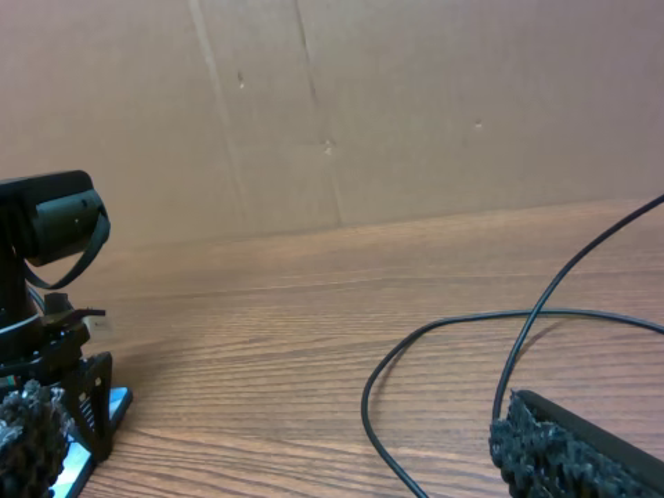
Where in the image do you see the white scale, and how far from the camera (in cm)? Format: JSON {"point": null, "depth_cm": null}
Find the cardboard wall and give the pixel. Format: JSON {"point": [403, 109]}
